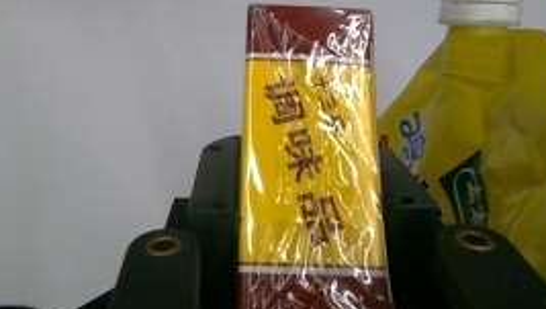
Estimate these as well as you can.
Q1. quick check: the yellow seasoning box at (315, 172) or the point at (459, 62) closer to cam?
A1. The yellow seasoning box at (315, 172)

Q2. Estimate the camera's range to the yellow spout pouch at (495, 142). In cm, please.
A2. ~11.4 centimeters

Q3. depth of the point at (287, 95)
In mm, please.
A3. ~85 millimeters

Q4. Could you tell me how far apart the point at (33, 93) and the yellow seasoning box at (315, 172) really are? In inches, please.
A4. ~10.6 inches

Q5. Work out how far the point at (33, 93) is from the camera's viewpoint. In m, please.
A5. ~0.287 meters

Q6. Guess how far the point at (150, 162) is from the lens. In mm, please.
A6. ~287 millimeters

